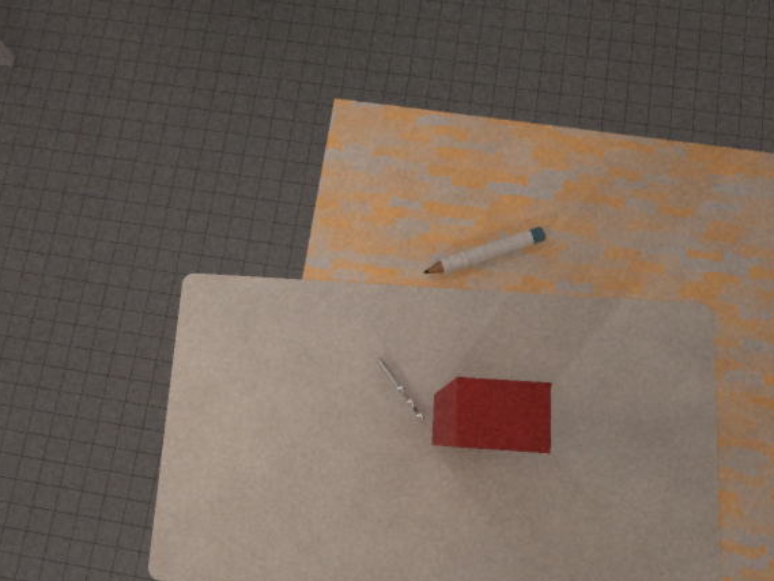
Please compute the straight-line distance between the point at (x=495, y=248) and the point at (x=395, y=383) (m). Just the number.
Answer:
0.183
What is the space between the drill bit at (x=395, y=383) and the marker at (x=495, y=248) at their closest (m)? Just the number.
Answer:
0.104
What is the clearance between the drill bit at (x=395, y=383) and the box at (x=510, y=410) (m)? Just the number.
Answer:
0.010
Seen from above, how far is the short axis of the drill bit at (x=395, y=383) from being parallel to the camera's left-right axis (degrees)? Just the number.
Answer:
41
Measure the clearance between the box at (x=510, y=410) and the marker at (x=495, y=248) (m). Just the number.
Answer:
0.132
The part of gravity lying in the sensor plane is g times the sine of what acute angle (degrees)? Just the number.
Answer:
13
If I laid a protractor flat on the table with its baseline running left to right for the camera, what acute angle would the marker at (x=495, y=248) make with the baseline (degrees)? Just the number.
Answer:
19
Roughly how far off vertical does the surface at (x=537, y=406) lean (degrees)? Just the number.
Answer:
90
